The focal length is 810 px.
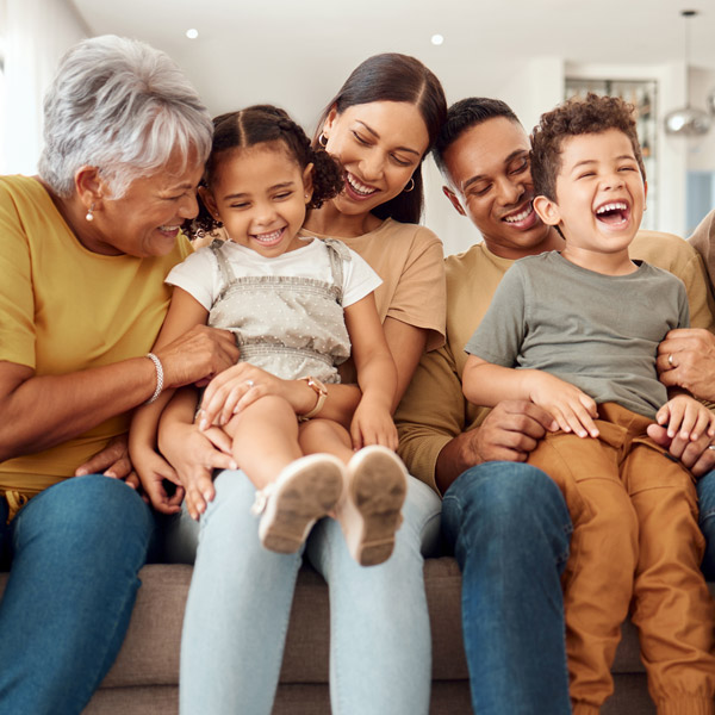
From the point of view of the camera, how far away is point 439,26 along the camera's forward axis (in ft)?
21.0

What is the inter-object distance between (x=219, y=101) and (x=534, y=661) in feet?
24.5

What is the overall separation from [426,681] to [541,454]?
0.48 m

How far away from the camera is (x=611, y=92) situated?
24.3 feet

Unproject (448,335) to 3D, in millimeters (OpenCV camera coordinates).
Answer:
(208, -50, 1853)

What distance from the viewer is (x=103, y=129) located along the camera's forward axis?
1347 millimetres

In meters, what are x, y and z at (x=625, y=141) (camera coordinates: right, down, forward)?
(0.53, -0.43, 1.60)

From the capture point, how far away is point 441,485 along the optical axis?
161cm

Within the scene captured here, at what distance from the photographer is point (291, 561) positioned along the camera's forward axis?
3.77ft

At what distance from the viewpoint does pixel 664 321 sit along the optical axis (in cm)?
156

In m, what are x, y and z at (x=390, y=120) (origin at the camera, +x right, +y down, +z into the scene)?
(0.07, -0.53, 1.81)

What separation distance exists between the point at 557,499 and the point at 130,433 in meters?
0.73

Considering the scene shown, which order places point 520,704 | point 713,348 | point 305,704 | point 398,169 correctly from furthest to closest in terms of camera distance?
1. point 398,169
2. point 713,348
3. point 305,704
4. point 520,704

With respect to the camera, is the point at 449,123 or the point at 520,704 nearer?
the point at 520,704

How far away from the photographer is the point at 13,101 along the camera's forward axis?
468 centimetres

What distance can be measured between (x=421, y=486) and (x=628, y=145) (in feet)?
2.59

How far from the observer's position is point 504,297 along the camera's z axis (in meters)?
1.60

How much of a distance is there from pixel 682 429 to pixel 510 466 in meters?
0.34

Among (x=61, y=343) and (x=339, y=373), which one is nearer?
(x=61, y=343)

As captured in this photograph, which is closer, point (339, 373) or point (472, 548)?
point (472, 548)

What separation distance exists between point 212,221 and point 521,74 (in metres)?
6.53

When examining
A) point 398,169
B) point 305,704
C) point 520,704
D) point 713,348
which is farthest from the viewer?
point 398,169

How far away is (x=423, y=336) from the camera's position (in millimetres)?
1781
